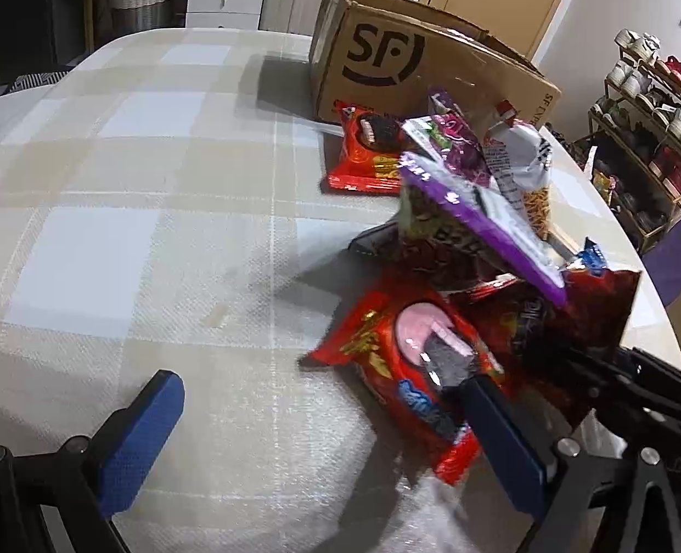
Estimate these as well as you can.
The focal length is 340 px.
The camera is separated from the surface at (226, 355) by 0.135 meters.
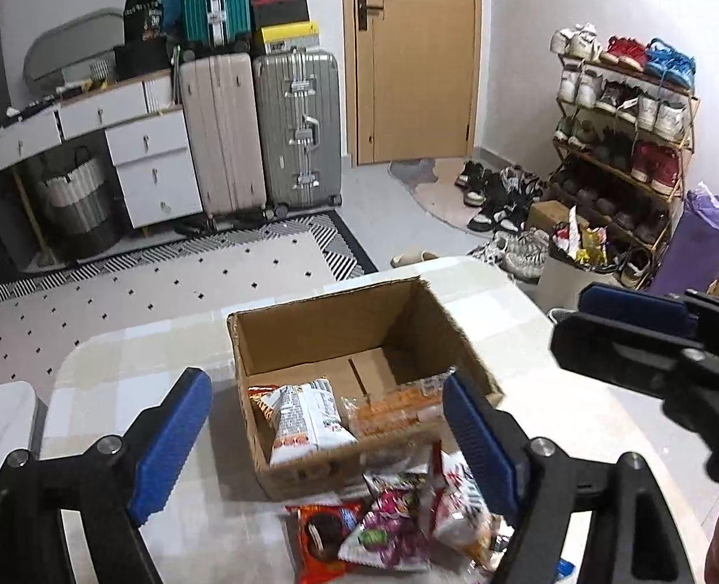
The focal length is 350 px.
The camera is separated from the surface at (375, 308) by 0.382 meters.
